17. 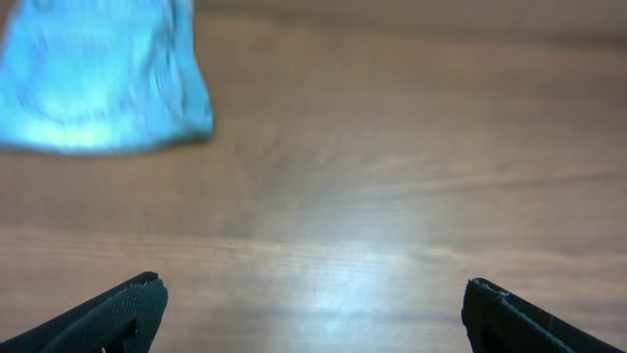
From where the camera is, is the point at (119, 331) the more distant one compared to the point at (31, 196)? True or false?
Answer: False.
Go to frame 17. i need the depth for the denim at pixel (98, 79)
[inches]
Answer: 15.7 inches.
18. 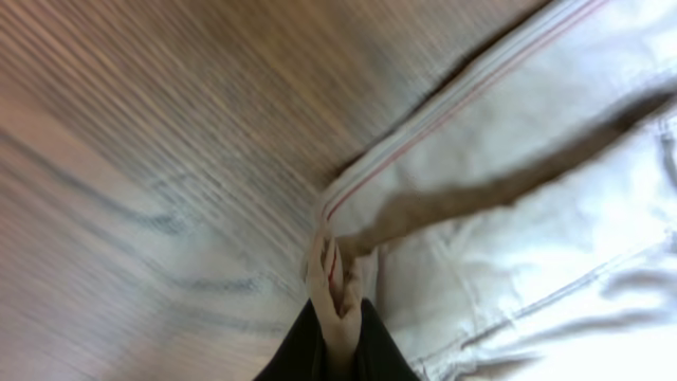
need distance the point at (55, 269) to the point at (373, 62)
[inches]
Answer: 5.3 inches.
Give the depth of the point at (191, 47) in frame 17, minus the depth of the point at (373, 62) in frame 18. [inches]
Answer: 13.3 inches.
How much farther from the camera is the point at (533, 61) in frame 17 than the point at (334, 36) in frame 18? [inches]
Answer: 16.7 inches.
